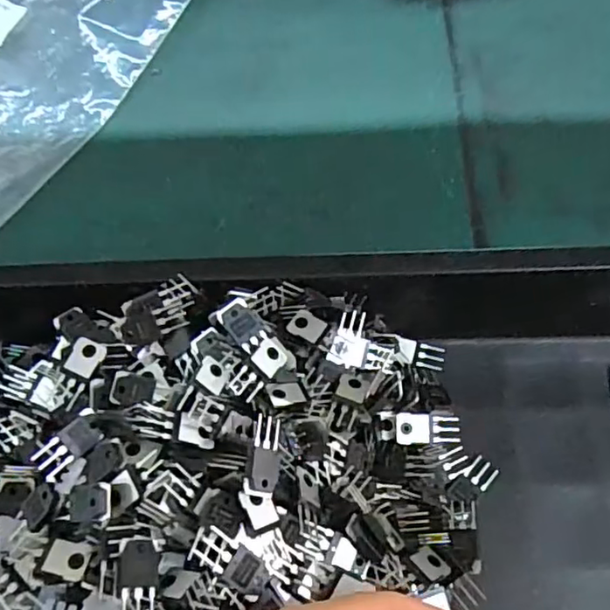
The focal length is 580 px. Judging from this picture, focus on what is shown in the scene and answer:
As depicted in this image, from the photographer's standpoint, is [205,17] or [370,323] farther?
[205,17]

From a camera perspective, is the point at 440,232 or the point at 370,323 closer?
the point at 370,323

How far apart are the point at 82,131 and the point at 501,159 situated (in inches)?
13.09

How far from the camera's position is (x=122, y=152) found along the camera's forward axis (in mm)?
463

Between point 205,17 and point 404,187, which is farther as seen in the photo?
point 205,17

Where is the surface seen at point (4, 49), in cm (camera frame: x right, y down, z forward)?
(-27.2, -23.1, 52.7)

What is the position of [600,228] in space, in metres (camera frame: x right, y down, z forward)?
(0.199, -0.051, 0.391)

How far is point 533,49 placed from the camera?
19.32 inches

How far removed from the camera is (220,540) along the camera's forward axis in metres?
0.238

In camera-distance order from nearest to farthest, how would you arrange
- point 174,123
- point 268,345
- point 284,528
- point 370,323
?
1. point 284,528
2. point 268,345
3. point 370,323
4. point 174,123

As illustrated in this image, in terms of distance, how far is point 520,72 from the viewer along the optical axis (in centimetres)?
47.3

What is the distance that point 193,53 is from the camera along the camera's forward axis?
0.513 metres

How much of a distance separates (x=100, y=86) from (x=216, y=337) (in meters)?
0.319

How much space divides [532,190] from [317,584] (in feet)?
0.984

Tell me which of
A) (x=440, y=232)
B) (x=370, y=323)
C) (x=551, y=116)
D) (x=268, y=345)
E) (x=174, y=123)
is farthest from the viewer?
(x=174, y=123)

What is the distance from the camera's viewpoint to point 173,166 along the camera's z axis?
45.6 centimetres

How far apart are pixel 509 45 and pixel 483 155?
0.134 metres

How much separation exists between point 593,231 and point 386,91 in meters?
0.200

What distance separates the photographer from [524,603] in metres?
0.277

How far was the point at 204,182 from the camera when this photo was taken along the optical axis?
1.456 ft

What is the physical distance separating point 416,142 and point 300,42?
0.531ft

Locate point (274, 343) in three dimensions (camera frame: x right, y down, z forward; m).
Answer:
(-0.015, 0.019, 0.289)

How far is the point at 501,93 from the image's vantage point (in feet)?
1.506
